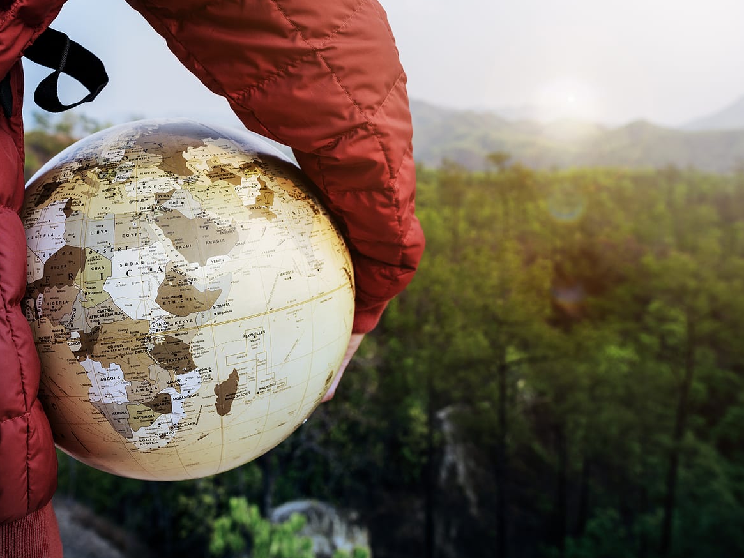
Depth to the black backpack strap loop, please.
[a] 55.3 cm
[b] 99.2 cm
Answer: a
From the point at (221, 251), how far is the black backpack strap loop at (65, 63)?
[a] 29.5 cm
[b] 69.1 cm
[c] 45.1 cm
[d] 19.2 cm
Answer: d
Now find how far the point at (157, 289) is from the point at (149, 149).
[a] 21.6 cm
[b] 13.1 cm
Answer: b
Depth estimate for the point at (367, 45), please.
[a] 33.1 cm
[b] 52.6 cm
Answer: b
